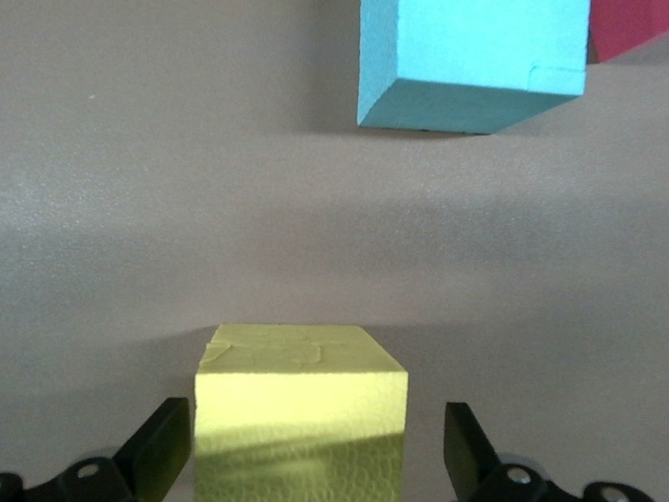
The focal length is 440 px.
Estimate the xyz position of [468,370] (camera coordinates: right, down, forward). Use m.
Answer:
(0.062, 0.055, 0.198)

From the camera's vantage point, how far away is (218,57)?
174mm

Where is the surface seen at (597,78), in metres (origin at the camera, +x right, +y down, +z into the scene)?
(0.123, -0.080, 0.199)

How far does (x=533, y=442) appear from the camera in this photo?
8.08 inches

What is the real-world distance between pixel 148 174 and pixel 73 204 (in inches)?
1.19

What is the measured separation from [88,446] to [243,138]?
5.51 inches

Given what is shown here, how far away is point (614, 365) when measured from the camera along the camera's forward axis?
209 mm

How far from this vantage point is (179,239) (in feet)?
0.58

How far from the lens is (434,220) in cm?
19.1

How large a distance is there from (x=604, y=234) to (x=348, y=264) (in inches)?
4.96

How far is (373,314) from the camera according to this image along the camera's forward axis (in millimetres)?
189

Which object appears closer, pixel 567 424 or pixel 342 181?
pixel 342 181

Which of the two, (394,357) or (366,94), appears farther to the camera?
(394,357)

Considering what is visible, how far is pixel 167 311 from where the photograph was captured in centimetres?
17.6

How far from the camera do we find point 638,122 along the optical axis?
8.00 inches

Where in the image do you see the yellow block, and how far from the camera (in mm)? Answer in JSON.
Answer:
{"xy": [301, 424], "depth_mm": 122}

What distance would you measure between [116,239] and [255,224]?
0.178 feet

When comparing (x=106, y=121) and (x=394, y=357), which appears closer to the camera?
(x=106, y=121)
